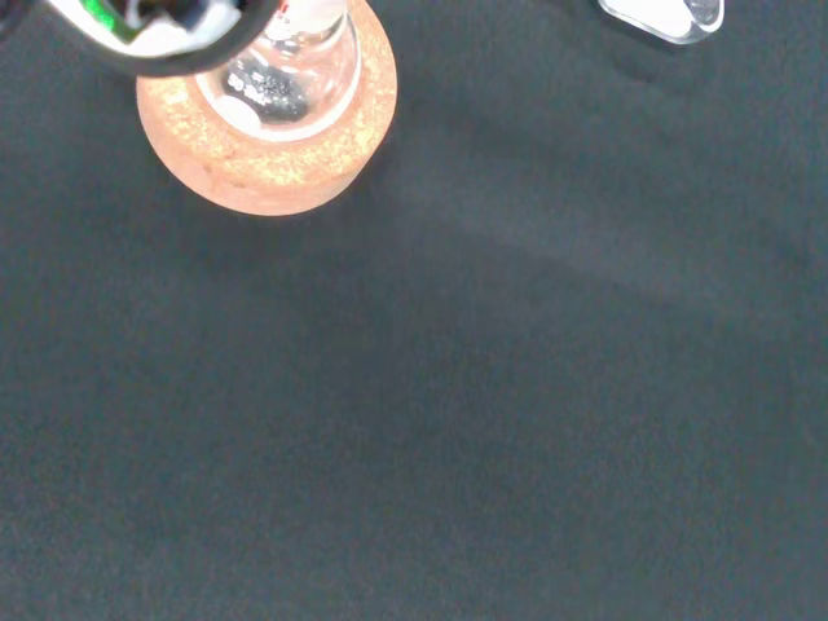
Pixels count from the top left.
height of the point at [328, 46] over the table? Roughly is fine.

51 millimetres

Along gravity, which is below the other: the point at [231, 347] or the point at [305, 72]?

The point at [231, 347]

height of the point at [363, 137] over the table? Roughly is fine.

29 millimetres

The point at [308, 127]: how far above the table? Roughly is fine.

30 millimetres

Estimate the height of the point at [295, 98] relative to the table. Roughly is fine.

35 millimetres

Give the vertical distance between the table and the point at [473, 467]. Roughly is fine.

0 millimetres

